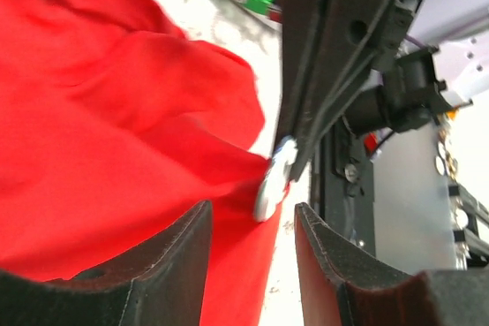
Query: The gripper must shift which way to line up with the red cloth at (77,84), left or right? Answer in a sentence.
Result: Relative to the end effector, the red cloth at (77,84) falls on the left.
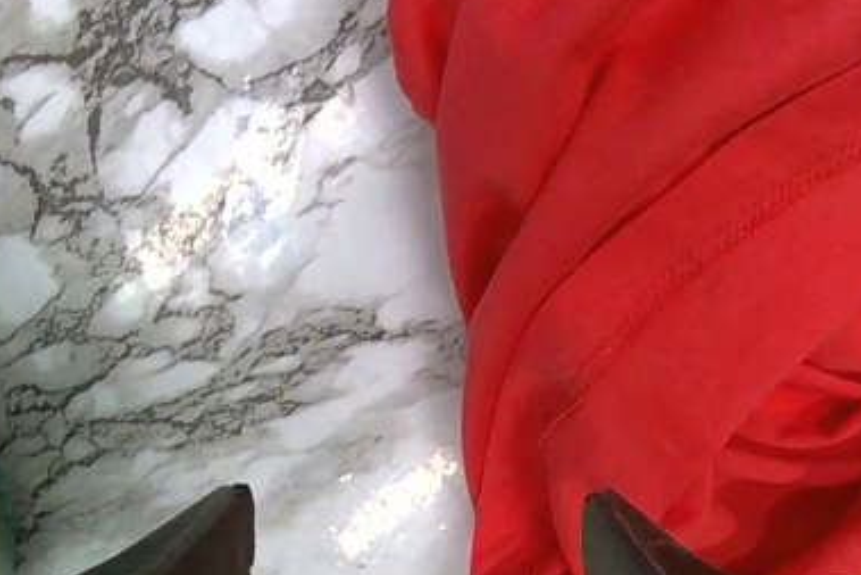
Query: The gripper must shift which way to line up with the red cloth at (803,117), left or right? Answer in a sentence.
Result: Relative to the end effector, the red cloth falls on the right.
